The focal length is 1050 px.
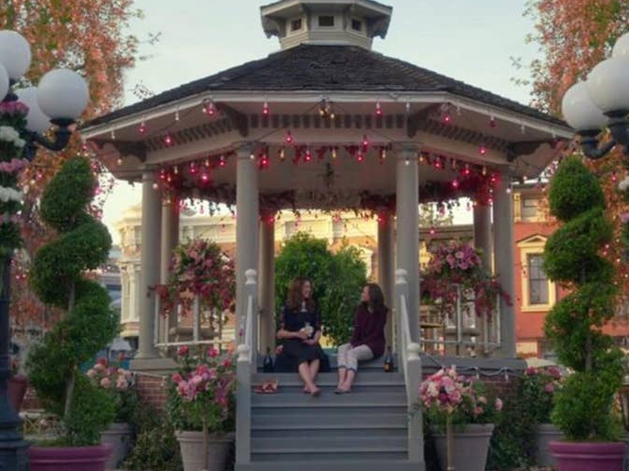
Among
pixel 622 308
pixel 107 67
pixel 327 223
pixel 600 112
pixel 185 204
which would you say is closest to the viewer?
pixel 600 112

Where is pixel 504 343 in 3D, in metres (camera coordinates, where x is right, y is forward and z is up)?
(2.73, 15.10, -1.56)

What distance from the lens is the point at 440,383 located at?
11695 millimetres

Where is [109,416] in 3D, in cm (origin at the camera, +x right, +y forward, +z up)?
(-190, 971, -168)

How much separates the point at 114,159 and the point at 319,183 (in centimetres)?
382

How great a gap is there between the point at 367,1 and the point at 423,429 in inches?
306

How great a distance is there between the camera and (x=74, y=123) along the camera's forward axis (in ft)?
30.1

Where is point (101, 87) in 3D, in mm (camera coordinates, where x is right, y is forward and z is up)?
(-4395, 21638, 3042)

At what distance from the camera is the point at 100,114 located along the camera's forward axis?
74.7ft

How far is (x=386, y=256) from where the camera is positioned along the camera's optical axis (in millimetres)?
18565

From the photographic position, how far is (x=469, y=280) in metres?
14.6

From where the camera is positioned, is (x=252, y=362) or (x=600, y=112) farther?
(x=252, y=362)

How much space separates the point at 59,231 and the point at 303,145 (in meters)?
5.06

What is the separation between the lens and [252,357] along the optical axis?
44.2 feet

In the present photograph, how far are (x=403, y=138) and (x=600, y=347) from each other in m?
5.28

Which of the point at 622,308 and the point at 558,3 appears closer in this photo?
the point at 558,3

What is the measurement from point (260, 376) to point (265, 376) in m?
0.06

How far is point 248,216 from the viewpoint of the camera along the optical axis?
14.0 meters

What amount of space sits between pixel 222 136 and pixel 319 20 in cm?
370

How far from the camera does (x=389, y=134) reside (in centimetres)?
1421

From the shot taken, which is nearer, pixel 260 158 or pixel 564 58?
pixel 260 158

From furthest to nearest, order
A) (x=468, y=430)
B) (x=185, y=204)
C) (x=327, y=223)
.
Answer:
(x=327, y=223), (x=185, y=204), (x=468, y=430)

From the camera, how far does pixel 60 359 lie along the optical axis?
377 inches
